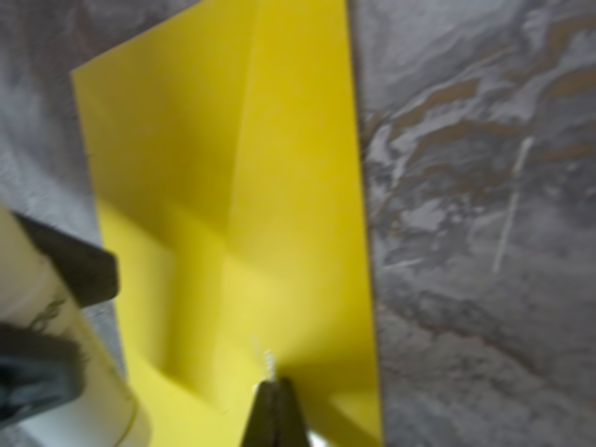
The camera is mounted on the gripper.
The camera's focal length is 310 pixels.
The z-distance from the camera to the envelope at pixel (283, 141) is 8.2 centimetres.
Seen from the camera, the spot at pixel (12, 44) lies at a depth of 13.0 centimetres.
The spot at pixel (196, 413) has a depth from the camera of 11.7 centimetres.
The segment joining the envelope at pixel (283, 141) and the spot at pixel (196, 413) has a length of 10.2 centimetres.
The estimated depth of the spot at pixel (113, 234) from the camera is 12.0 centimetres.
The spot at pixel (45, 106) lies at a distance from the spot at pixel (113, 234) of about 6.4 centimetres.
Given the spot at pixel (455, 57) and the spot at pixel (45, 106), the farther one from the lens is the spot at pixel (45, 106).
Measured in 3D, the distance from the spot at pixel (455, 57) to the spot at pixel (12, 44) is 18.0 centimetres.
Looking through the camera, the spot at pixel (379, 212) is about 7.7 centimetres away.
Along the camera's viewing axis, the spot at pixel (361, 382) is 8.6 centimetres out.
